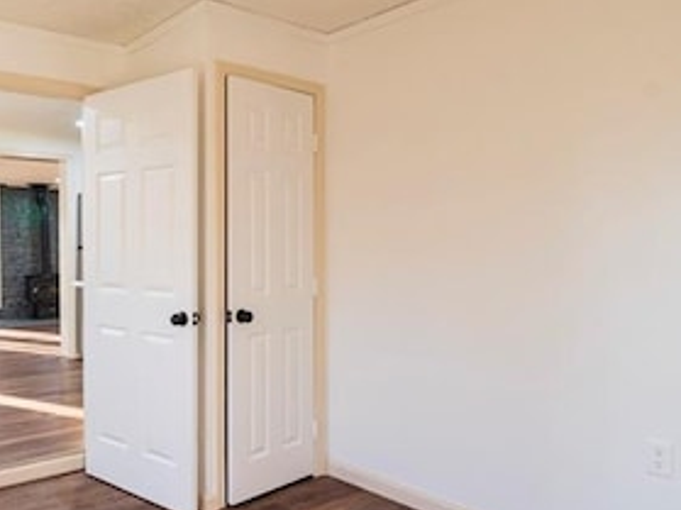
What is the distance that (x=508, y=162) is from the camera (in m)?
2.67

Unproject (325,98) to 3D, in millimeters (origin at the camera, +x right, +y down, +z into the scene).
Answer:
(-125, -827, 3241)

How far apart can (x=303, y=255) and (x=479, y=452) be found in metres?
1.20

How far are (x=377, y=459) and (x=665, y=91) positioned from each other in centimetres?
195

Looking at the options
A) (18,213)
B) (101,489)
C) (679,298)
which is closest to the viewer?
(679,298)

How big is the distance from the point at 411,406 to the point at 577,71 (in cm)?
156

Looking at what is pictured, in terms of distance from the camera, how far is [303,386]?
313cm

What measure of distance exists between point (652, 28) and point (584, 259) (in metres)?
0.82

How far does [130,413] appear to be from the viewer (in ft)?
9.09

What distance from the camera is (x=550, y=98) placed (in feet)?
8.44

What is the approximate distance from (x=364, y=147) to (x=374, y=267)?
60 centimetres

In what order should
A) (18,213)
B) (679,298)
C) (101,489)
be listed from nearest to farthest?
(679,298)
(101,489)
(18,213)

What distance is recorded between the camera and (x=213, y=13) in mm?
2671

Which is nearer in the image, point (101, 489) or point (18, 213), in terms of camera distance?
point (101, 489)

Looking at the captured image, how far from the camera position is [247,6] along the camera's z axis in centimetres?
276

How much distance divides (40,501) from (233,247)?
1.54 metres

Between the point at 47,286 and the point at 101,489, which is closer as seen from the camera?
the point at 101,489

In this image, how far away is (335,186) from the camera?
10.5 feet

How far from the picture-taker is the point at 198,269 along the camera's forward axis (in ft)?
8.62

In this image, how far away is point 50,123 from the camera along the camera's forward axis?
15.7 feet

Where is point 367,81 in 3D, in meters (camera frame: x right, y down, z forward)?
(0.08, -0.86, 3.10)

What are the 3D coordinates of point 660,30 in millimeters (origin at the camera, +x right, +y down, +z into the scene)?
(1014, -756, 2358)

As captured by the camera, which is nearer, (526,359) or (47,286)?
(526,359)
